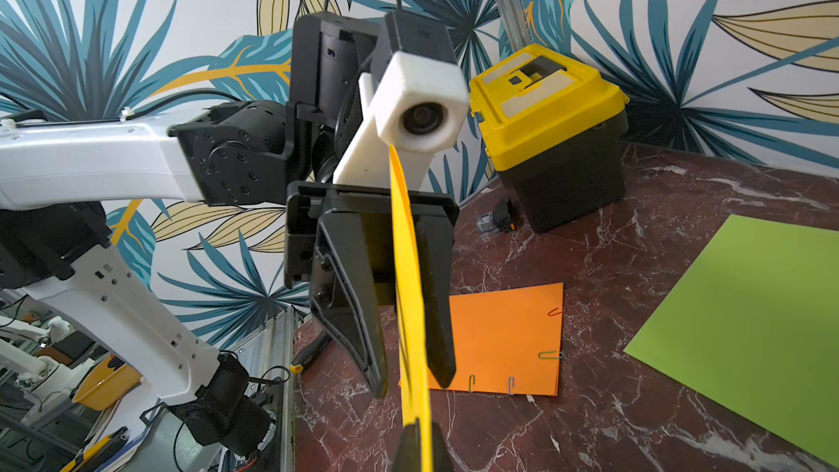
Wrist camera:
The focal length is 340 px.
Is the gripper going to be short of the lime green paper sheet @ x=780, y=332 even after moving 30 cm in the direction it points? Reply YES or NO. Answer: NO
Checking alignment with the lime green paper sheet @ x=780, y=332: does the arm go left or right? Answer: right
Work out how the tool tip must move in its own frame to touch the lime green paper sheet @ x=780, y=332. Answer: right by 31.6 cm, then down by 10.6 cm, then forward by 17.4 cm
